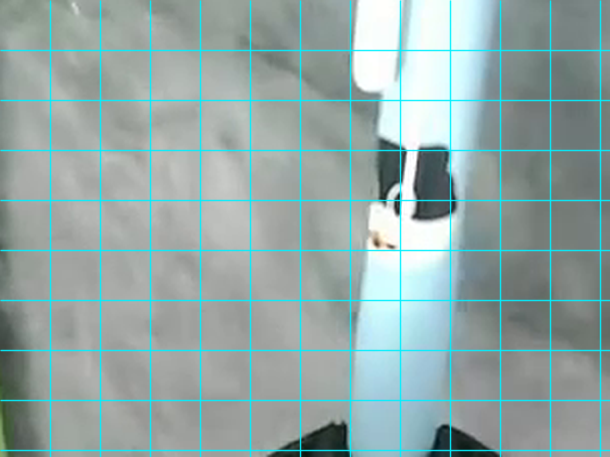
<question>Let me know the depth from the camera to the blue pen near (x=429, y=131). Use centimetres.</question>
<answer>10.7 centimeters</answer>
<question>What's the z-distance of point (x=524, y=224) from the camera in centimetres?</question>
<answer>13.5 centimeters</answer>
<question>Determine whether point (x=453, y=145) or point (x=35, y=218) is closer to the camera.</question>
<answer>point (x=453, y=145)</answer>
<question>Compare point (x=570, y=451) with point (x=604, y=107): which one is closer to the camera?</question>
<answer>point (x=604, y=107)</answer>
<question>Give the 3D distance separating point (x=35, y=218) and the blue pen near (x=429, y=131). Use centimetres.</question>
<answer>6.9 centimeters</answer>
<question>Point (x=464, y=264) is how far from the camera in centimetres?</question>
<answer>13.9 centimeters</answer>
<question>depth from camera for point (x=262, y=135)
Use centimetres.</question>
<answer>13.6 centimeters</answer>
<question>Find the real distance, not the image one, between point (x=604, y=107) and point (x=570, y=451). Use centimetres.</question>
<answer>6.0 centimeters</answer>
